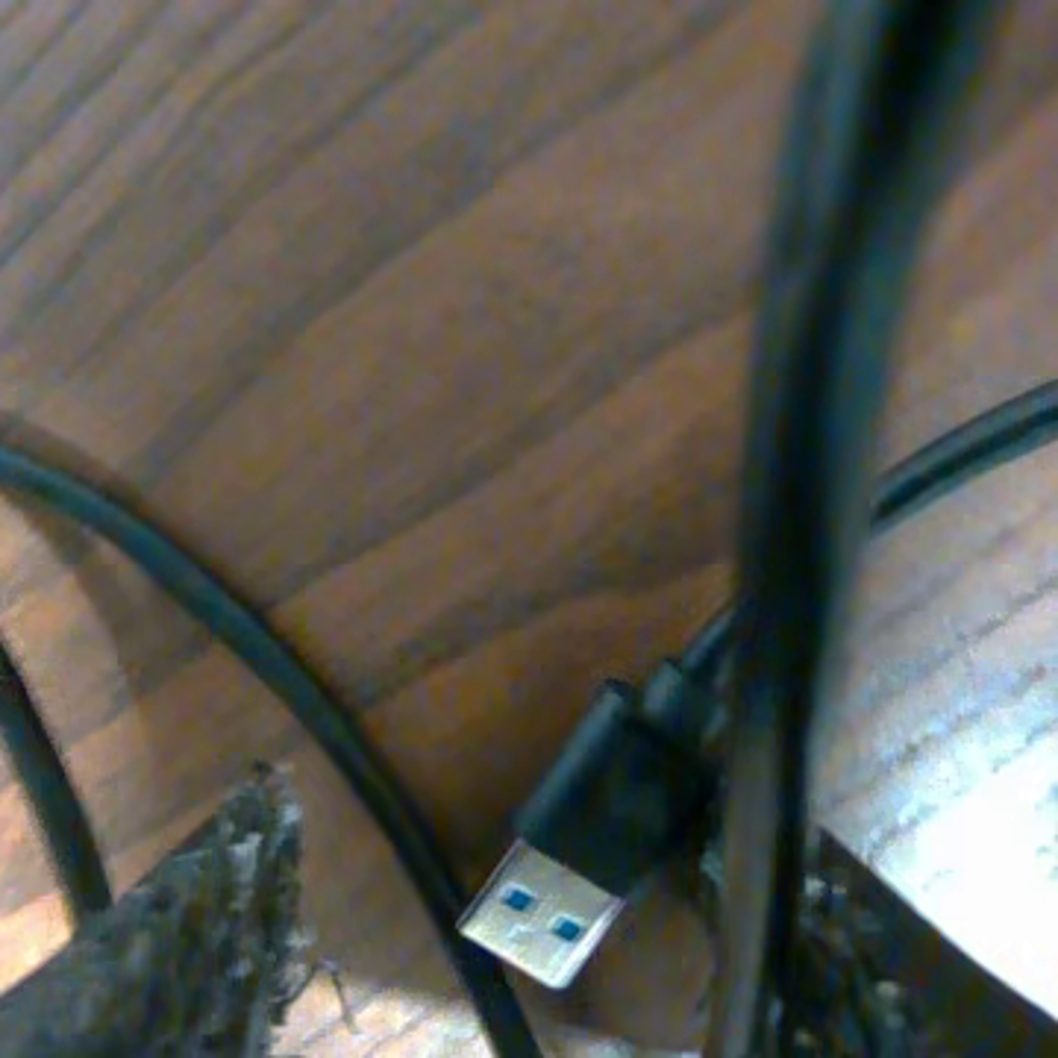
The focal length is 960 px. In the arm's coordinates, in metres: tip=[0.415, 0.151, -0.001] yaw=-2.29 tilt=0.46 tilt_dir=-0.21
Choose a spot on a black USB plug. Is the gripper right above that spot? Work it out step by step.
Black USB plug: pixel (606, 821)
Where the gripper would land: (487, 868)
Error right in the picture ≈ 0.012 m
Error up in the picture ≈ 0.006 m
Picture right, in the arm's axes = (cos(yaw), sin(yaw)) = (cos(-2.29), sin(-2.29)) = (-0.659, -0.752)
Picture up, in the arm's axes = (-sin(yaw), cos(yaw)) = (0.752, -0.659)
Move = error right × picture right + error up × picture up = 0.012 × (-0.659, -0.752) + 0.006 × (0.752, -0.659) = (-0.003, -0.013) m
Target = tip + move = (0.415, 0.151) + (-0.003, -0.013) = (0.412, 0.138) m
Distance to move = √((-0.003)² + (-0.013)²) = 0.013 m
Lined up (within 0.02 m)? 0.013 < 0.02, so yes
